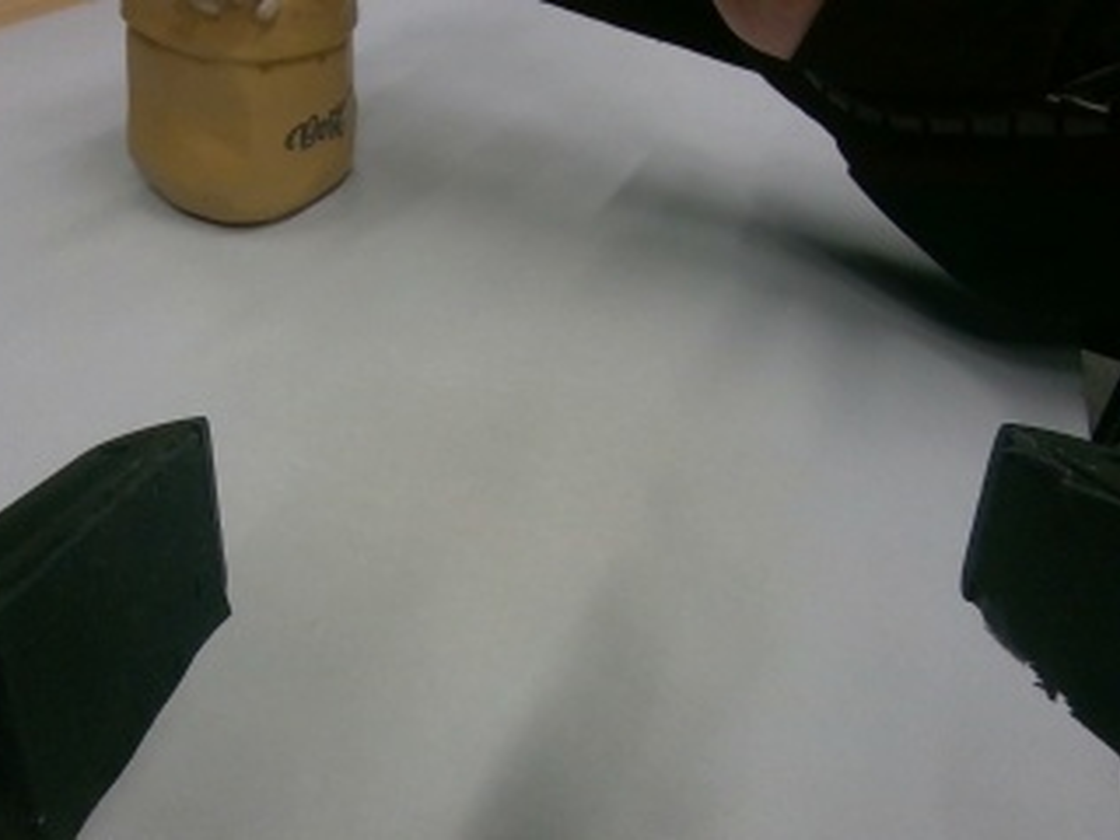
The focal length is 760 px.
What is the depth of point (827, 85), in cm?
26.3
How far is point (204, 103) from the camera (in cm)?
24.5
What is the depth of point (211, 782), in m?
0.150
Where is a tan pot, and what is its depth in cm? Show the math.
Position in the image: (239, 78)
Edge pixels: (131, 112), (355, 112)
Size in pixels = 355 − 131 = 224 px
Actual size ≈ 7.6 cm
Distance from the camera = focal length × actual size / size in pixels = 760 × 7.6 / 224 = 25.8 cm
